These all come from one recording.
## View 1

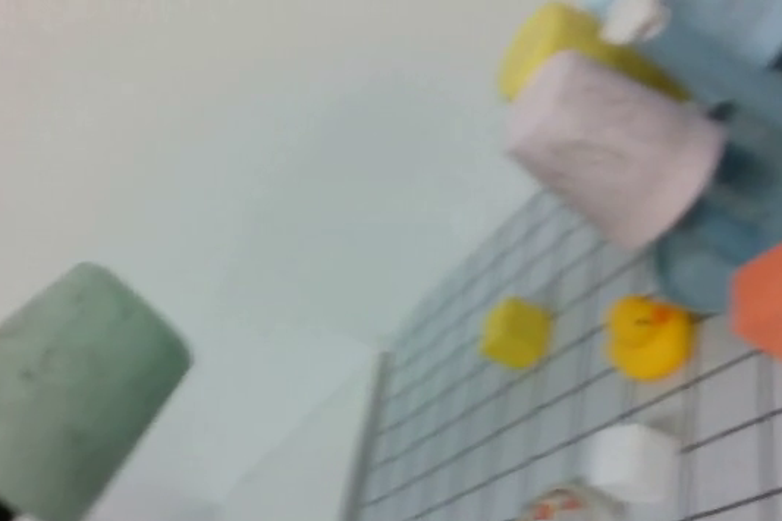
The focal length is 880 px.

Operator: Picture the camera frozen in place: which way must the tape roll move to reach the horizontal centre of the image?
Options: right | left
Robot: left
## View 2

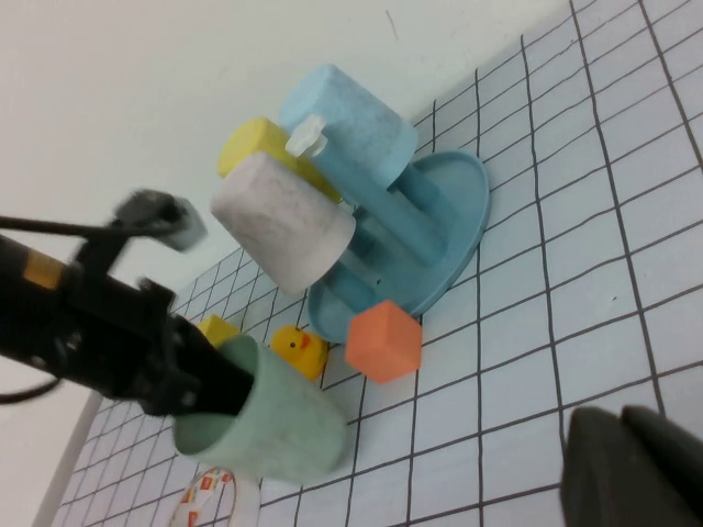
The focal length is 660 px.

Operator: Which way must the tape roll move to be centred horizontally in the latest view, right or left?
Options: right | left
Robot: right
